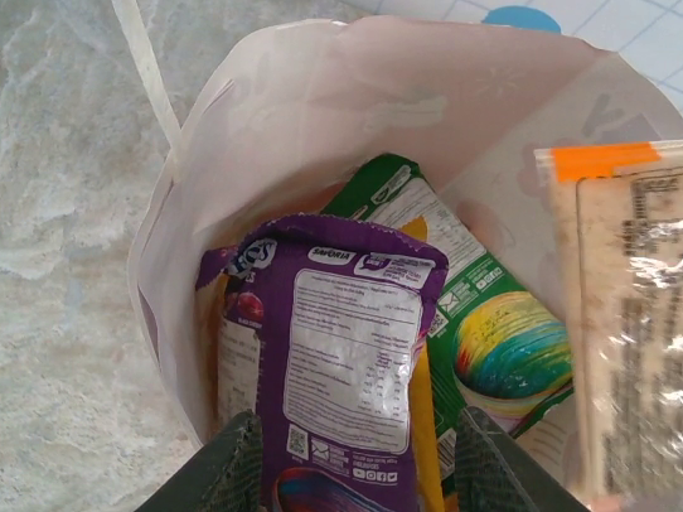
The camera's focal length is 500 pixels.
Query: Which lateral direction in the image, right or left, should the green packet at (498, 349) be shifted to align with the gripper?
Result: Left.
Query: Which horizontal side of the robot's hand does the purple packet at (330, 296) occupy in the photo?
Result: Left.
